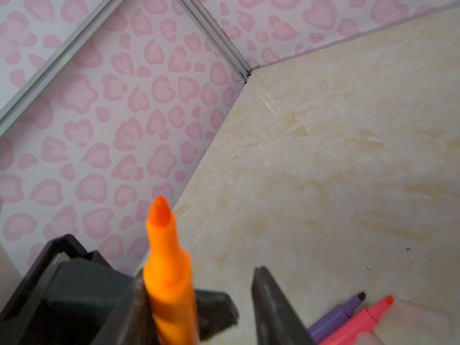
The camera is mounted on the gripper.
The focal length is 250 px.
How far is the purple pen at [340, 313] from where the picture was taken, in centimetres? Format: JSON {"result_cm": 25.3}
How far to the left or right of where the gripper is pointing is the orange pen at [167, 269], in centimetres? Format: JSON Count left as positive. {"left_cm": 0.9}
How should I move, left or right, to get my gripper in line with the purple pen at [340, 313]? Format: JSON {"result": "right"}
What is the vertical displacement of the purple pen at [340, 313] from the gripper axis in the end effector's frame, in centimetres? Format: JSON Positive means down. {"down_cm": 17.4}
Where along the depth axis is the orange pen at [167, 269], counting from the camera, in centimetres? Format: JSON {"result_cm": 7.0}
